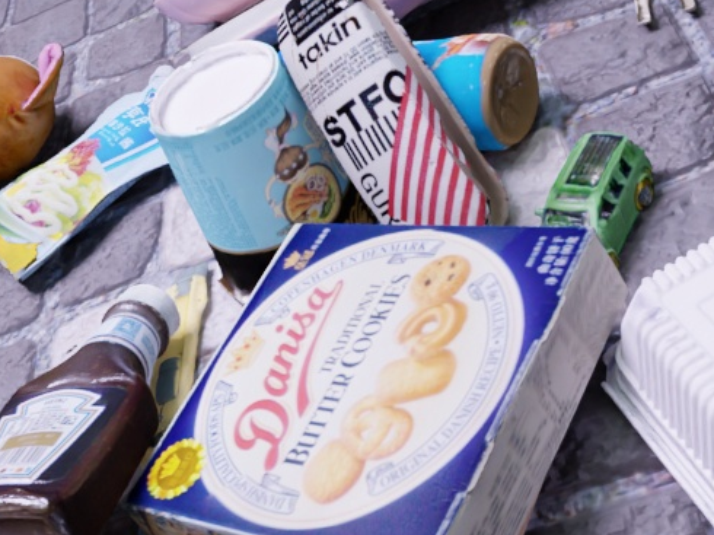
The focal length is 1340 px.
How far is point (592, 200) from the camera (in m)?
0.648
